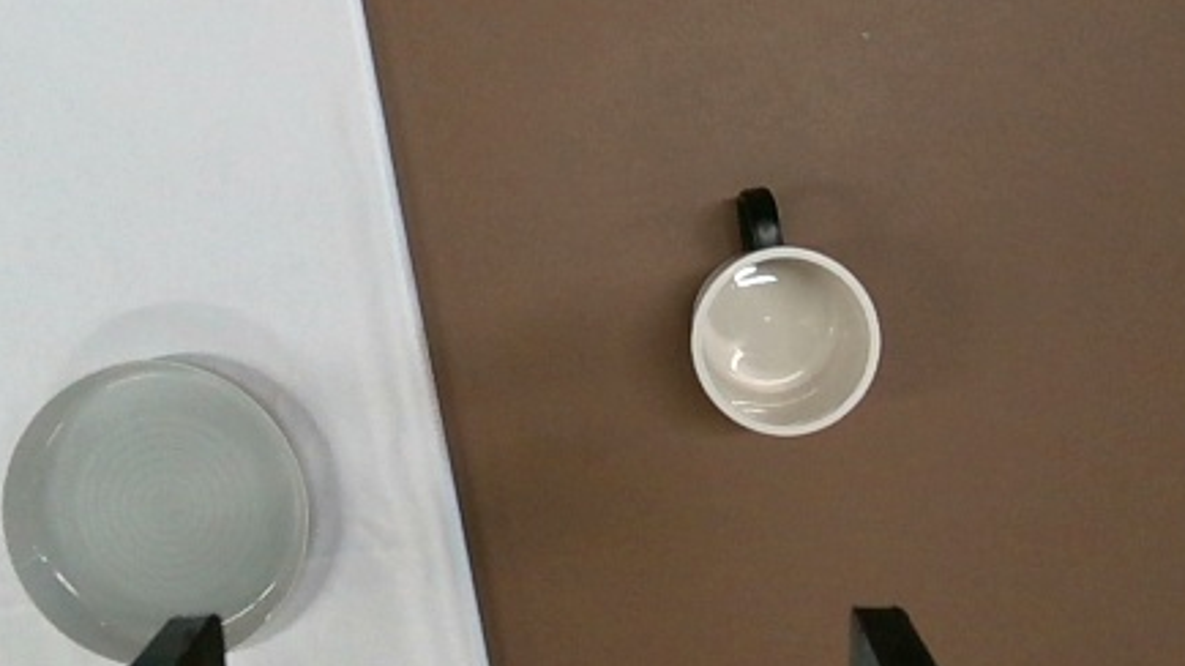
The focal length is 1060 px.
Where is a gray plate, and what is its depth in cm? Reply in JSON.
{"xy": [156, 506], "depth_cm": 63.1}
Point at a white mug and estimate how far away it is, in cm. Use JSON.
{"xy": [787, 342], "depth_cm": 60.5}
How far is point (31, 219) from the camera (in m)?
0.629
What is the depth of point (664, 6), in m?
0.607
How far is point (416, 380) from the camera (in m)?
0.624
